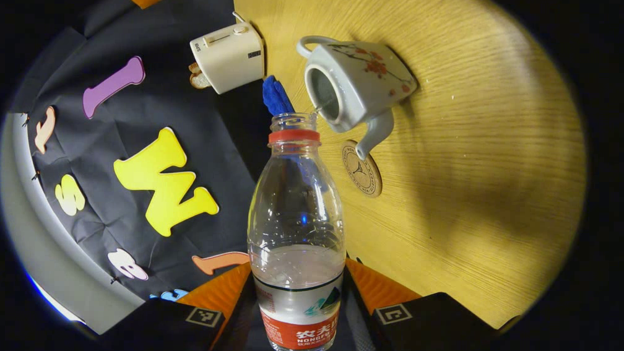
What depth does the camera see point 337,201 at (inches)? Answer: ~4.3 inches
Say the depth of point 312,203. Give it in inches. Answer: ~3.9 inches
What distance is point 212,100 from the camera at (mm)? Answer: ~493 millimetres
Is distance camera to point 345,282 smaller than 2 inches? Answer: nope
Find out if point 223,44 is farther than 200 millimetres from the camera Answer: yep
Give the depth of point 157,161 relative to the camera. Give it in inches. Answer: ~19.0 inches
